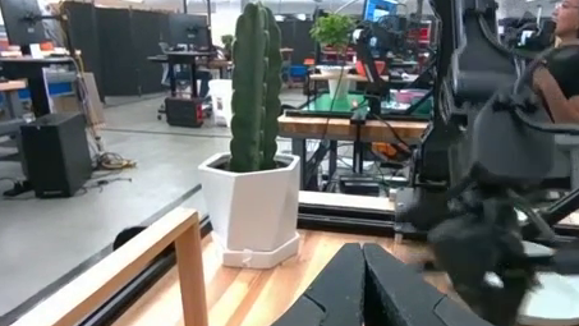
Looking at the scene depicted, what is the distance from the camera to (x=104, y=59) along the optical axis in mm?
5066

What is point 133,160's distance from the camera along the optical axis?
3955mm

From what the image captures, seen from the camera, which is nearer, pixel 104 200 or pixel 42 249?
pixel 42 249

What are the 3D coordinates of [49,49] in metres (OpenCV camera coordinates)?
(-2.158, -1.020, 4.006)

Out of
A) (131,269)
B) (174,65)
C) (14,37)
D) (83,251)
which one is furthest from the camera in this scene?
(174,65)

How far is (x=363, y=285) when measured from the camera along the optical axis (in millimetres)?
80

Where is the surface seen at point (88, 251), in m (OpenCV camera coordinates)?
(-1.053, 0.469, 2.254)

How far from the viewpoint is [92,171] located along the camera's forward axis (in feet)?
11.564

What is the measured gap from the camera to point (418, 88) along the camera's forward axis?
1585 mm

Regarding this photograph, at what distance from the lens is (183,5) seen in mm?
4791

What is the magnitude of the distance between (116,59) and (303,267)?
5092 mm

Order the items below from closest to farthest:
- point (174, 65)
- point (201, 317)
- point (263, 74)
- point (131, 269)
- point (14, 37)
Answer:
point (131, 269)
point (201, 317)
point (263, 74)
point (14, 37)
point (174, 65)

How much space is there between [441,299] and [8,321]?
6.824 ft

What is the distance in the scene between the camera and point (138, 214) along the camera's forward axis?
271.6 cm

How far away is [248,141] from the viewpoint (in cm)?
55.7

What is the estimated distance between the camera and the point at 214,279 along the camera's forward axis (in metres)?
0.554

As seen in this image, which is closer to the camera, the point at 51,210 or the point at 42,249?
the point at 42,249

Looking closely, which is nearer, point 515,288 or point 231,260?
point 515,288

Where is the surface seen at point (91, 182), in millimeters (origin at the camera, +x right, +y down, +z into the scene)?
(-1534, 156, 3366)

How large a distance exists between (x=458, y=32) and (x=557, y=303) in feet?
1.127

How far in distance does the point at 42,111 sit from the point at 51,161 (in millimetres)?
1010

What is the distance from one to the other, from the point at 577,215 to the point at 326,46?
5.930 feet

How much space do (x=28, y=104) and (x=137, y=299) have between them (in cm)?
397.9
